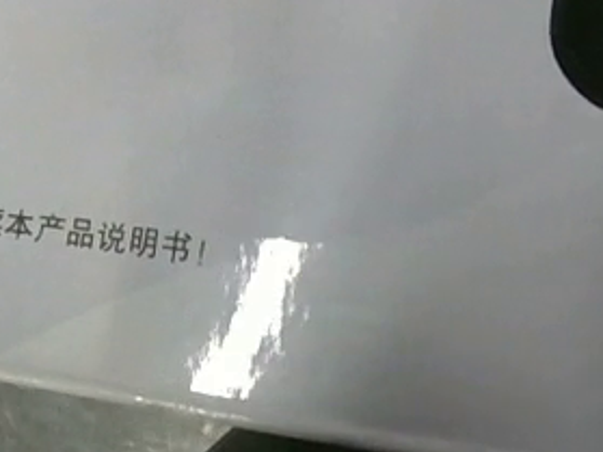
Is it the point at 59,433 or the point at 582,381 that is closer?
the point at 582,381

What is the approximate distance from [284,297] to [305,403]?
1.2 cm

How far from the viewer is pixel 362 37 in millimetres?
99

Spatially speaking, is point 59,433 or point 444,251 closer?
point 444,251

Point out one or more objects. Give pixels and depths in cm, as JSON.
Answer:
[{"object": "lid", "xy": [178, 57], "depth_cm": 10.3}]

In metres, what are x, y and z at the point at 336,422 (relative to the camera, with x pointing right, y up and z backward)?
(0.004, -0.022, -0.094)

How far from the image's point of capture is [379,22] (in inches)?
3.89

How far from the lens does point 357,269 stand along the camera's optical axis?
0.315 ft

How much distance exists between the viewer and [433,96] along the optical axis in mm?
97

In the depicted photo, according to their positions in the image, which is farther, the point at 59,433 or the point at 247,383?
the point at 59,433

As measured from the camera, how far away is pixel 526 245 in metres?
0.093

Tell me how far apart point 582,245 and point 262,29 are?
0.146ft

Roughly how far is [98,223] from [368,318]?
0.035 m

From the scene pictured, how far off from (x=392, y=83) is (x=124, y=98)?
33mm

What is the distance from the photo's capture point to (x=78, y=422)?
0.164 meters

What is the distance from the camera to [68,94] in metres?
0.105

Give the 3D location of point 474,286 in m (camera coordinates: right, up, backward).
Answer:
(0.019, -0.007, -0.093)

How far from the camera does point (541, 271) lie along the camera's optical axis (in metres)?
0.092
